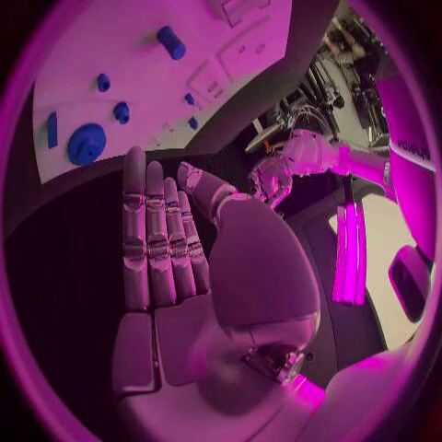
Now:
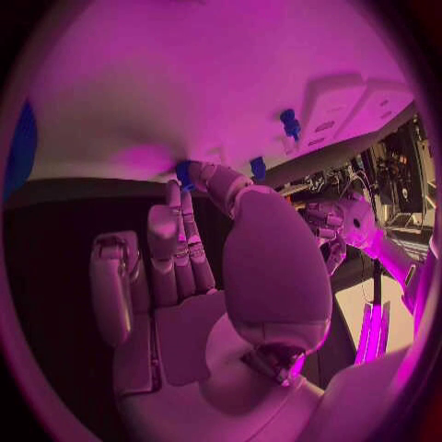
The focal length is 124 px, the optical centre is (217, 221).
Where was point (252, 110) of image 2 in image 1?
[170, 105]
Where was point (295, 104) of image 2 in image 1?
[187, 91]
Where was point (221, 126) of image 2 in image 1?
[162, 116]
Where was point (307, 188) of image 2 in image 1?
[278, 127]
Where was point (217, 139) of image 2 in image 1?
[163, 121]
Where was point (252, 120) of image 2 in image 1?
[173, 107]
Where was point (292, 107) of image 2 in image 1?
[187, 93]
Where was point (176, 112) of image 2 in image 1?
[145, 121]
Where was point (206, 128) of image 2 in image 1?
[157, 120]
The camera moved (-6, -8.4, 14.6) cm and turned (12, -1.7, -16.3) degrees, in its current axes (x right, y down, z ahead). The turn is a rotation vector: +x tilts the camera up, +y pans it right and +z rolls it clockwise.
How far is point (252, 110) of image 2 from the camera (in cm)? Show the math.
Same point in image 1: (170, 105)
Lens distortion: too large to triangulate
Depth by eye ≈ 7.4 cm
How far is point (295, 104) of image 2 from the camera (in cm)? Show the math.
Same point in image 1: (187, 91)
Lens distortion: too large to triangulate
Depth by eye ≈ 7.0 cm
